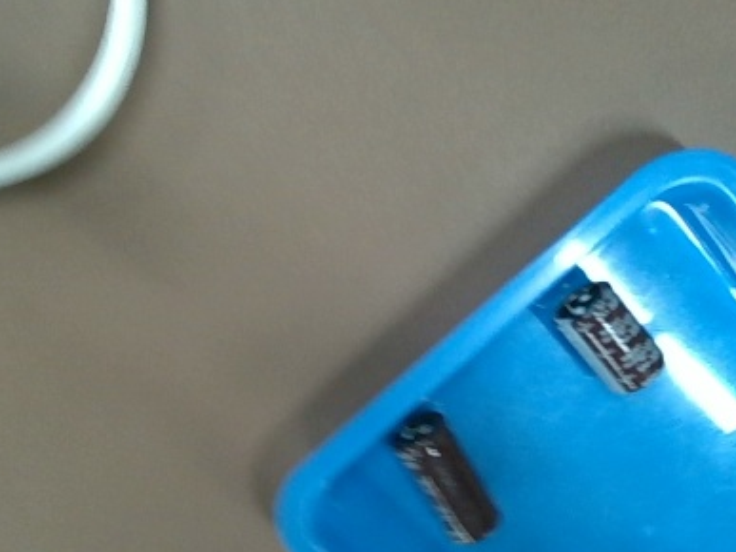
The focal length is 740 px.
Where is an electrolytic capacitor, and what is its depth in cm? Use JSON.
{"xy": [425, 440], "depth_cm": 33.7}
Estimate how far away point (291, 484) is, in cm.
34.3
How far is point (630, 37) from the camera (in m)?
0.314
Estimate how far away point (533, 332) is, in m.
0.352
